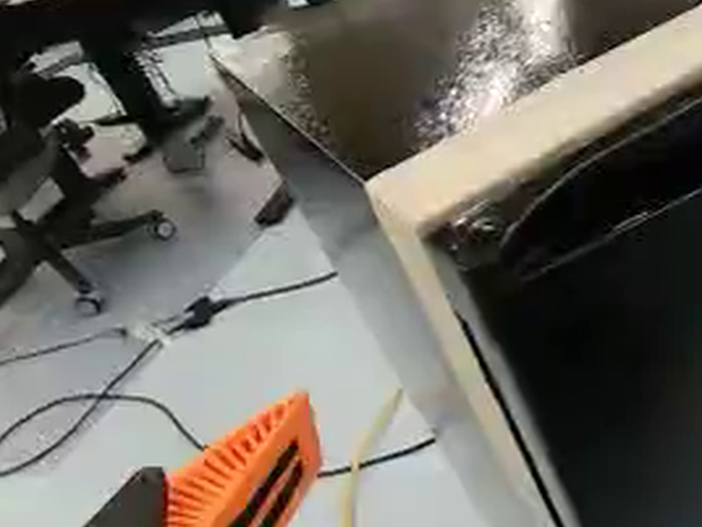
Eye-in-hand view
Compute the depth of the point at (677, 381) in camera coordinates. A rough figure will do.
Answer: Depth: 25 centimeters.
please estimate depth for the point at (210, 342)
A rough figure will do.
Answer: Roughly 182 centimeters from the viewpoint.
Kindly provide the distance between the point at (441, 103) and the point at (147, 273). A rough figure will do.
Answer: They're about 213 centimeters apart.
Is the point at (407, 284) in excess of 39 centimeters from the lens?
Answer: no
